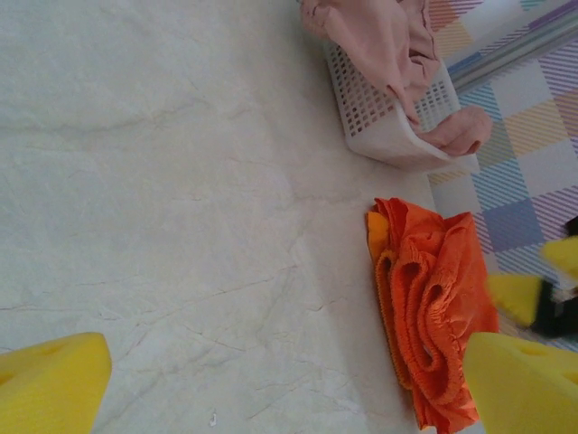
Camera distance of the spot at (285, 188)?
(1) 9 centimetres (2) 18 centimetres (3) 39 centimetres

3

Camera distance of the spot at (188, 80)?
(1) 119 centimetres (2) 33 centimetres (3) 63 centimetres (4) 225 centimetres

2

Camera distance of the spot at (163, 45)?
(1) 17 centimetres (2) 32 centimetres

2

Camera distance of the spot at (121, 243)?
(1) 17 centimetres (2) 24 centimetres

2

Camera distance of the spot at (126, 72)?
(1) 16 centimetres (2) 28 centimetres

2

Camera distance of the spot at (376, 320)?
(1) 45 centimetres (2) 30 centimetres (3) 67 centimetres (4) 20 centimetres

1

